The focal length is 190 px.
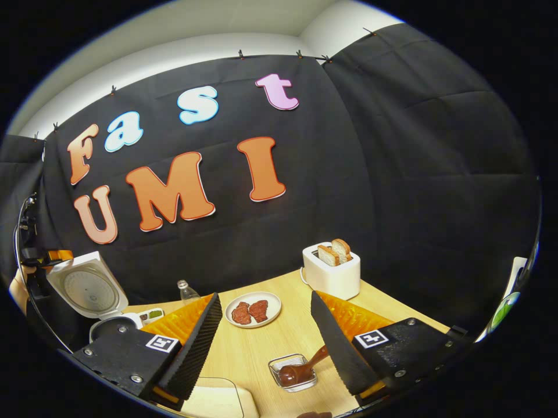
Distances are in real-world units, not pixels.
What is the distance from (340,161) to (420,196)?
435mm

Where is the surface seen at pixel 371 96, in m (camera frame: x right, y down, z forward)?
(0.478, -0.638, 0.685)

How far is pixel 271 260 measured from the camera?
33.04 inches

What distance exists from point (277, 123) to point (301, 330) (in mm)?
902

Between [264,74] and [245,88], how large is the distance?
16.3 cm

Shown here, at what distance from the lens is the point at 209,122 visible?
693mm

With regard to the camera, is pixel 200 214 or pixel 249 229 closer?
pixel 200 214

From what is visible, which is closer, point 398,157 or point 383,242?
point 398,157

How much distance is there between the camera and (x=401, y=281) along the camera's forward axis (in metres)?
0.785

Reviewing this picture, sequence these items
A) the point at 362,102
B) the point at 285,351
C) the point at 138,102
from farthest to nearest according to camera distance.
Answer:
the point at 362,102, the point at 138,102, the point at 285,351

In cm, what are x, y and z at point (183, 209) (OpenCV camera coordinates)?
(-39.2, 0.3, 70.3)

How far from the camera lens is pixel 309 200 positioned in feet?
2.805

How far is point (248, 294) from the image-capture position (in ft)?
2.075

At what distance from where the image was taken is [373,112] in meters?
0.724

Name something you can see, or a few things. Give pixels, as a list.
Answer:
- glossy white plastic rice cooker (89, 287)

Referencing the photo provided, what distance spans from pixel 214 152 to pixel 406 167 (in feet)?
2.776

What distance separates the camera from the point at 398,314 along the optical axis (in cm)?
35.3

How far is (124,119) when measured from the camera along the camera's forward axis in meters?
0.565
